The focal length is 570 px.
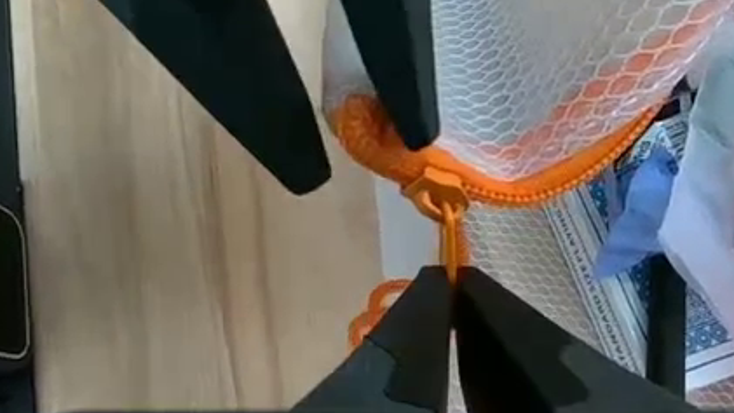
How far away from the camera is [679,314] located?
16.7 centimetres

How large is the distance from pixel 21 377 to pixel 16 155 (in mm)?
72

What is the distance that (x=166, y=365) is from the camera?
169 millimetres

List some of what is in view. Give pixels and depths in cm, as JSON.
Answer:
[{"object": "orange zipper", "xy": [536, 183], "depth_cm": 10.1}]

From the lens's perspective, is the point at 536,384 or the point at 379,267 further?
the point at 379,267

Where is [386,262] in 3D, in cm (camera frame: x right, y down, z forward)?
(0.7, 1.8, 18.4)

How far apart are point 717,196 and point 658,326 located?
4.3 cm

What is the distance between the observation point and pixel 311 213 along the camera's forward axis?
18.9 cm

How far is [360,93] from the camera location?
0.096 metres

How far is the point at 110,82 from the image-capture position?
202 millimetres

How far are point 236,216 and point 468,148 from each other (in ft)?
0.349

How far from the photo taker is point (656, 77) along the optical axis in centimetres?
9.2

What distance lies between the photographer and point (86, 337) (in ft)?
0.559

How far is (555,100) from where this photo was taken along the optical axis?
9.9cm

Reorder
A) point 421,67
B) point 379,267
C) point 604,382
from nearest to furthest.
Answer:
1. point 604,382
2. point 421,67
3. point 379,267

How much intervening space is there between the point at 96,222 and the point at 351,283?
0.273 feet

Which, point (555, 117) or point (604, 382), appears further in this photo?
point (555, 117)

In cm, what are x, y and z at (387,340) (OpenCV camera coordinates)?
(0.3, 1.7, 7.4)
